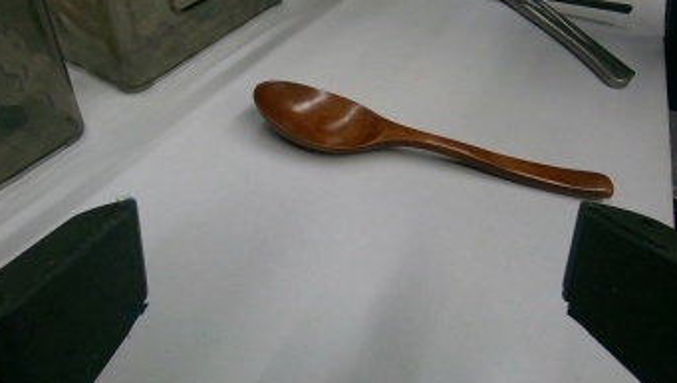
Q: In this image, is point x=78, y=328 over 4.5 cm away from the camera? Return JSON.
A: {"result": true}
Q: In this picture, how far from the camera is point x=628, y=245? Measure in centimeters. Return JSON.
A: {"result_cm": 7.0}
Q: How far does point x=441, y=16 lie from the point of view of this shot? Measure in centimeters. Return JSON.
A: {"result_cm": 33.6}
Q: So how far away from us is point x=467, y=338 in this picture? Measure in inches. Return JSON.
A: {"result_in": 6.5}
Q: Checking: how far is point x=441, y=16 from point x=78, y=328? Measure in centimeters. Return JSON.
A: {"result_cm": 33.3}
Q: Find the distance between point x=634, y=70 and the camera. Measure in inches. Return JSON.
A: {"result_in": 12.7}
